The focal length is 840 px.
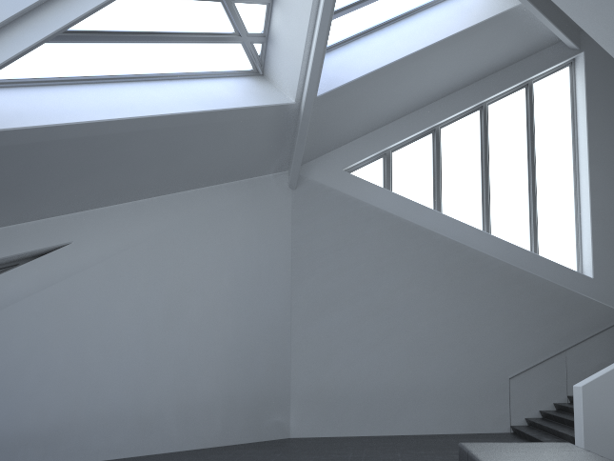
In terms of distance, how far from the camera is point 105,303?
581 inches

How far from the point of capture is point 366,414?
18924 mm

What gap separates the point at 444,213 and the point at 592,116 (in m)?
4.66

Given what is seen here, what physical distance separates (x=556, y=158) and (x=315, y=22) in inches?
335

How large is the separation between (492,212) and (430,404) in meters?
5.09

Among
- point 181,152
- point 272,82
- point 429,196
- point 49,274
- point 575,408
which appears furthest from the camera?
point 429,196

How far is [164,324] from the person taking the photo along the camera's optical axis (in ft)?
51.9

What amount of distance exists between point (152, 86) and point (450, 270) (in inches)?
331

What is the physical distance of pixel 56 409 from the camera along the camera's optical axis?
13.8 meters

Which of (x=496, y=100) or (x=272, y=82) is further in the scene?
(x=496, y=100)

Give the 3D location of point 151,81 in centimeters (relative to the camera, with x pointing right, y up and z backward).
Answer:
(-279, 268, -1549)

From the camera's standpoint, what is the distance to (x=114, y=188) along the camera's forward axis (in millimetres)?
15064

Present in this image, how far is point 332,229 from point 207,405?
5.17m

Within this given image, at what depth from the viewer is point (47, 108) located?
13.2m

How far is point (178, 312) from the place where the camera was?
53.0 ft

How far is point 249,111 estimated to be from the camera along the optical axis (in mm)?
16571

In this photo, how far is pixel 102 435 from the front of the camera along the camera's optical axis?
14447 millimetres

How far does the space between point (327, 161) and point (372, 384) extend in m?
5.23

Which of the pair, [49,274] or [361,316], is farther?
[361,316]

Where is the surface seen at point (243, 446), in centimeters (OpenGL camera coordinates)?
(-126, -428, -1674)

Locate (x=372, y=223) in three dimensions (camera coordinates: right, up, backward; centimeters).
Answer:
(154, 17, -1966)

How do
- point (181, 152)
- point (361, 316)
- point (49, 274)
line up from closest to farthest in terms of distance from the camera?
point (49, 274)
point (181, 152)
point (361, 316)

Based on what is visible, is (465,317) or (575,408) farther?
(465,317)
